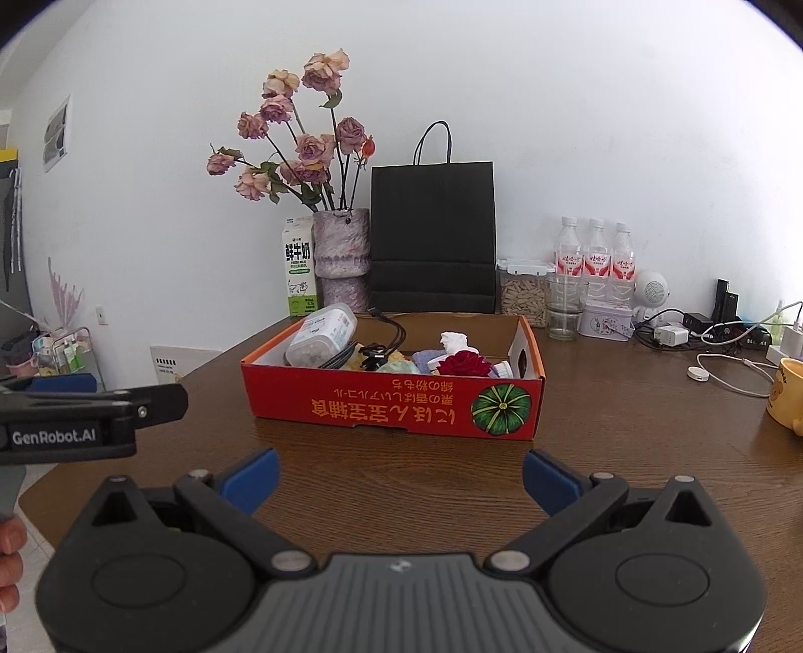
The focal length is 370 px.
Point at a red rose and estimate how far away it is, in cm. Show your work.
Pixel: (464, 363)
Edges: (441, 362), (489, 363)
Apparent size = √((489 - 441)² + (363 - 362)²) = 48 px
Real size ≈ 5.4 cm
Distance from the camera = focal length × real size / apparent size = 370 × 5.4 / 48 = 41.6 cm
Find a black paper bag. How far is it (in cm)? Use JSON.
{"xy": [433, 216], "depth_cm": 68.5}
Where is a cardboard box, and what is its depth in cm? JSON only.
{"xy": [461, 407], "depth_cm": 36.0}
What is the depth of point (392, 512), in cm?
28.2
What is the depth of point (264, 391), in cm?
40.3
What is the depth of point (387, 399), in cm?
37.3
